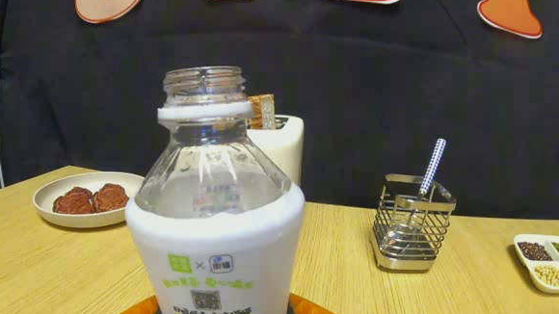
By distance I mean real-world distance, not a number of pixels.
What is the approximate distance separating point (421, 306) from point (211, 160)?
0.251 metres

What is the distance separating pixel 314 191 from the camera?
0.517 m

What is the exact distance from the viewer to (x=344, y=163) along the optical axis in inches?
19.51

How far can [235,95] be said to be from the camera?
0.301 feet

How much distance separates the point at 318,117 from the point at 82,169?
1.828 ft

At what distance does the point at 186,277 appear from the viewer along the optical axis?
0.080m

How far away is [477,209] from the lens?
1.531ft

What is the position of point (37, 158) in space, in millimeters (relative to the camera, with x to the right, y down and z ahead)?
(-679, -3, 704)

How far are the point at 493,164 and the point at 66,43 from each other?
94.5 cm

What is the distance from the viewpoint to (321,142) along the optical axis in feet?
1.625

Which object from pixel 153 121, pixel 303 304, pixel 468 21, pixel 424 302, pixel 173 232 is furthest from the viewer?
pixel 153 121

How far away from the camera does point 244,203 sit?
82mm

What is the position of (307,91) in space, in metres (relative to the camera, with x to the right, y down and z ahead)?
(0.046, -0.117, 0.482)

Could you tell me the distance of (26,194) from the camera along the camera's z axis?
41.4 centimetres

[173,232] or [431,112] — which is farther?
[431,112]

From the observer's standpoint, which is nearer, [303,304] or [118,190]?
[303,304]

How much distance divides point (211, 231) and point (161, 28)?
572 millimetres
